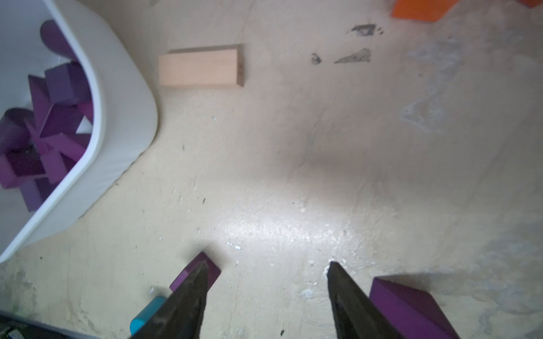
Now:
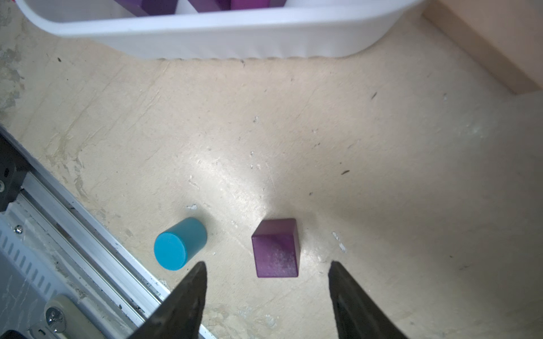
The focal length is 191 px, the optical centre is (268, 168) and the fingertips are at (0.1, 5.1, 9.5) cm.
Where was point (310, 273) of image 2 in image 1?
[236, 278]
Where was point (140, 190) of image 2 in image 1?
[121, 302]
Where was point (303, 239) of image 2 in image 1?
[217, 261]
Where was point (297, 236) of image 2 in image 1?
[212, 261]
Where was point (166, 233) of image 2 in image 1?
[134, 320]
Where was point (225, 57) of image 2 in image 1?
[104, 191]
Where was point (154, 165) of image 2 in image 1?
[118, 280]
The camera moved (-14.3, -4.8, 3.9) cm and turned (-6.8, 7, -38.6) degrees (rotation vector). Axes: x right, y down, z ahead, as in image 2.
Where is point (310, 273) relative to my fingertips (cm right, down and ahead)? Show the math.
In image 1: (236, 278)
Lens distortion: small
With the camera's turn undone = (236, 278) rotated by (6.8, -7, 38.6) degrees = (160, 205)
Shift in x = 160 - 310 = -150 px
Pixels from centre = 160 - 268 = -108 px
Depth = (focal length * move right - pixels from centre * move ahead) / shift = (191 * (-14.3) - (-108) * 3.9) / (-150) = (-2731.3 - (-421.2)) / (-150) = -2310.1 / (-150) = 15.4 cm
Right of the camera ~ 3.4 cm
Down from the camera ~ 7.9 cm
From the fingertips = (right, down, depth) - fingertips = (3.4, 7.9, 15.4) - (0.1, 5.1, 9.5) = (3.3, 2.8, 5.9) cm
Is that point where the fingertips would close? no
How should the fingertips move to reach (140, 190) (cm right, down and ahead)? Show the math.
In image 1: (121, 302)
Lens distortion: small
With the camera's turn undone = (121, 302) rotated by (6.8, -7, 38.6) degrees = (37, 152)
Shift in x = 37 - 140 = -103 px
Pixels from centre = 37 - 268 = -231 px
Depth = (focal length * move right - pixels from centre * move ahead) / shift = (191 * (-14.3) - (-231) * 3.9) / (-103) = (-2731.3 - (-900.9)) / (-103) = -1830.4 / (-103) = 17.8 cm
Right of the camera = (x - centre x) * depth / focal length = (140 - 268) * 17.8 / 191 = -11.9 cm
Down from the camera = (y - centre y) * depth / focal length = (190 - 168) * 17.8 / 191 = 2.1 cm
From the fingertips = (right, down, depth) - fingertips = (-11.9, 2.1, 17.8) - (0.1, 5.1, 9.5) = (-12.0, -3.0, 8.3) cm
Is that point where the fingertips would close? no
